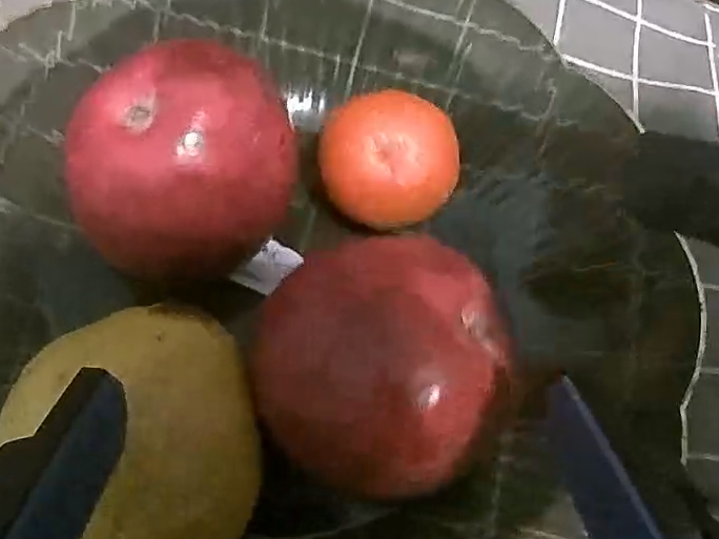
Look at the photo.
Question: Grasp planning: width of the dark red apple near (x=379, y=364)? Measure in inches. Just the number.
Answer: 2.4

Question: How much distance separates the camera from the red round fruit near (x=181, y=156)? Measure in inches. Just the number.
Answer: 6.6

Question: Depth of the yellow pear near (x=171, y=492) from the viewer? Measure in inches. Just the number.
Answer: 5.1

